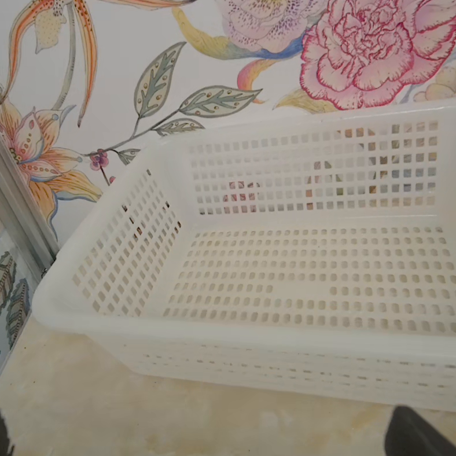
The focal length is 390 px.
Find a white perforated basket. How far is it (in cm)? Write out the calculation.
Location: (394, 254)
Endpoints: (351, 398), (385, 108)
Span in the image = sqrt((385 - 351)**2 + (398 - 108)**2) = 292 px
Actual span ~ 24.8 cm
Depth = focal length * actual span / span in the image = 390 * 24.8 / 292 = 33.1 cm
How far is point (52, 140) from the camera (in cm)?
46.4
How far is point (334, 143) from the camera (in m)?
0.39
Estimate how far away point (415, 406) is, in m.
0.25
